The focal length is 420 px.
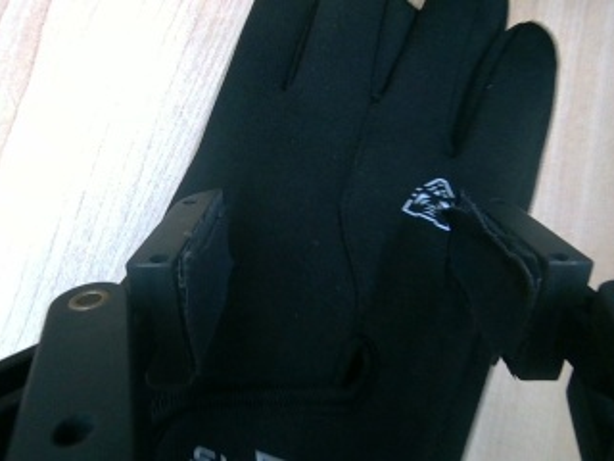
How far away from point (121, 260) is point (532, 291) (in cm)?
11.5

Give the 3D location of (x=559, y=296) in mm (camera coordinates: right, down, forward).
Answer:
(43, 11, 71)

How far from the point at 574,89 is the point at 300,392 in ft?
0.499

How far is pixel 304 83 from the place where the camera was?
12.8cm

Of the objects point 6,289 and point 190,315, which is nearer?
point 190,315

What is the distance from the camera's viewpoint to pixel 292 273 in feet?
0.372

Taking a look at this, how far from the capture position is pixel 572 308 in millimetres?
71

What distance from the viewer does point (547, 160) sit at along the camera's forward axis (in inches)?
5.95

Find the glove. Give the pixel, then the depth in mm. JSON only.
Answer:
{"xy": [367, 193], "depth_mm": 122}

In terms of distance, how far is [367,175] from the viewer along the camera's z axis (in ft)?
0.403

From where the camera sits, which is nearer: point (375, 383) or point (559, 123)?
point (375, 383)

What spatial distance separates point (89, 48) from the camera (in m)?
0.147

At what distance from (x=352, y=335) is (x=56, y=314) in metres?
0.070

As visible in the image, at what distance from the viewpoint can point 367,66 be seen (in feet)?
0.436

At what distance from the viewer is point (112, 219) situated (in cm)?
13.5

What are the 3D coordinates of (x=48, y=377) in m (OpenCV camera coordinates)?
(-0.033, 0.019, 0.054)

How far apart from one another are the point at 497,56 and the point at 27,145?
0.161 metres

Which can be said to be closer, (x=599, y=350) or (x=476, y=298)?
(x=599, y=350)
